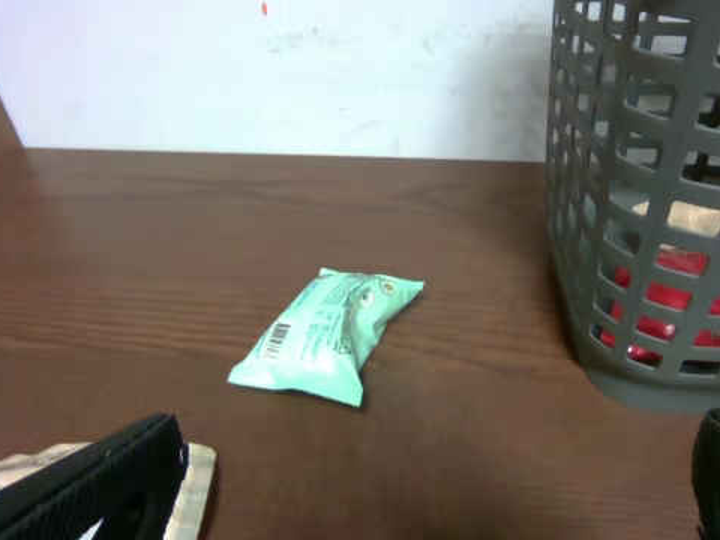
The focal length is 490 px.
The distance from the gripper fingertips to the teal packet is what, in millimeters? 205
